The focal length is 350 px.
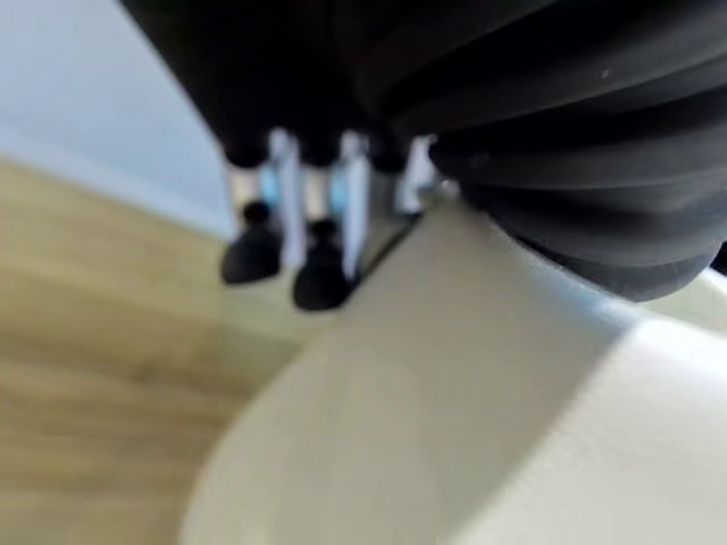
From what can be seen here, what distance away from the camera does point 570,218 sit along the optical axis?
67 millimetres

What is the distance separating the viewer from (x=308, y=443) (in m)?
0.08

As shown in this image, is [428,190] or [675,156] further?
[428,190]

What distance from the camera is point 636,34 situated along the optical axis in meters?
0.04

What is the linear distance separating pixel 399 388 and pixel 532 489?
0.03 metres

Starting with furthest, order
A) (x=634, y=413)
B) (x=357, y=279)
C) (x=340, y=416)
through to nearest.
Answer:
(x=357, y=279) → (x=340, y=416) → (x=634, y=413)

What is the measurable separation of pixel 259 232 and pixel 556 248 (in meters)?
0.07

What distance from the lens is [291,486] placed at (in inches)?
3.12

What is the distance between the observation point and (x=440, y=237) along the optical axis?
0.259 ft

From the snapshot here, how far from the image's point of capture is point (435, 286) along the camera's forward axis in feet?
0.24

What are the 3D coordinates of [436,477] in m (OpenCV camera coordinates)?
(0.011, 0.030, 0.058)

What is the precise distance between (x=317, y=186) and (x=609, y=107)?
0.07 metres

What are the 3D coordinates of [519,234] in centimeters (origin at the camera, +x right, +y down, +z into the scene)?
(3.0, -1.2, 7.2)

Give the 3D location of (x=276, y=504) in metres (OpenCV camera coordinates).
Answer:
(-0.021, 0.048, 0.081)

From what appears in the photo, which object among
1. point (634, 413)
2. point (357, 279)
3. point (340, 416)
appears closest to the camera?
point (634, 413)

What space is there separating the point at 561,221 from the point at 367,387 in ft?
0.16

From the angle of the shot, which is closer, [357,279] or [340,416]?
[340,416]

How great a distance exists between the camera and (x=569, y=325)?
5.4 cm

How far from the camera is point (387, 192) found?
0.09 metres

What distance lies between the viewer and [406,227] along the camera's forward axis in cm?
9.0

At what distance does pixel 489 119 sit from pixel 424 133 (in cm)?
1.2

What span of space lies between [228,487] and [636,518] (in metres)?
0.09

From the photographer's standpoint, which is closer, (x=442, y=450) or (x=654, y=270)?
(x=442, y=450)
